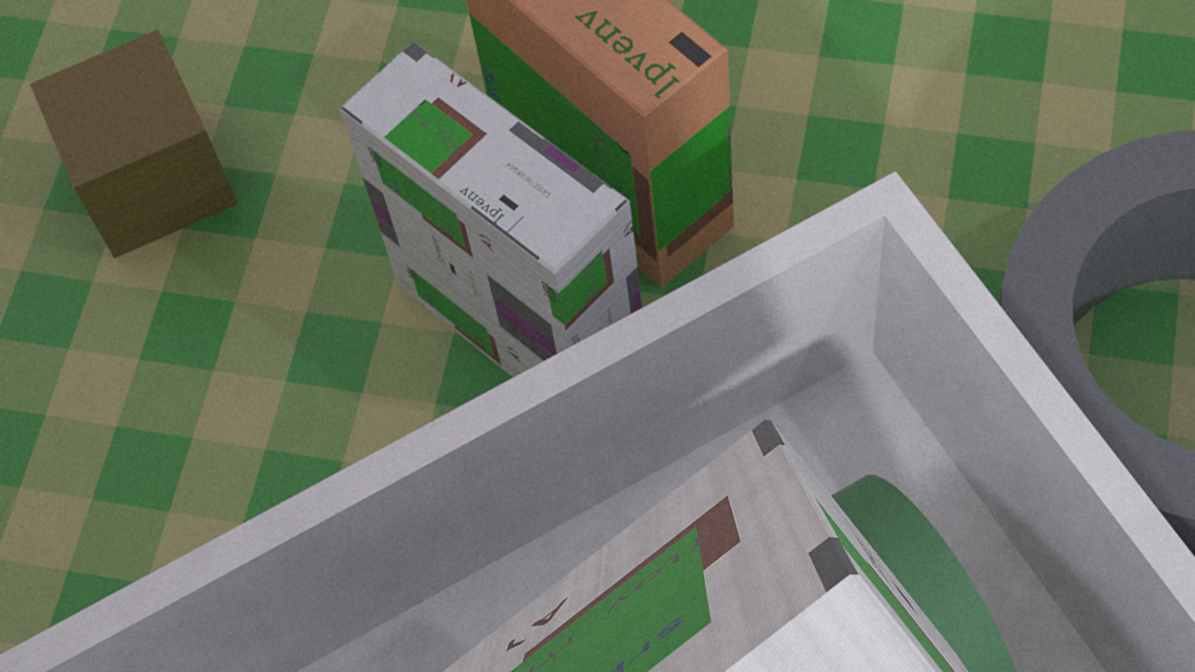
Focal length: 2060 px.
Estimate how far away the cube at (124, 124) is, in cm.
58.7
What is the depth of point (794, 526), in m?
0.29
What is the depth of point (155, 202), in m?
0.59
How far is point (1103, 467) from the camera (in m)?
0.46
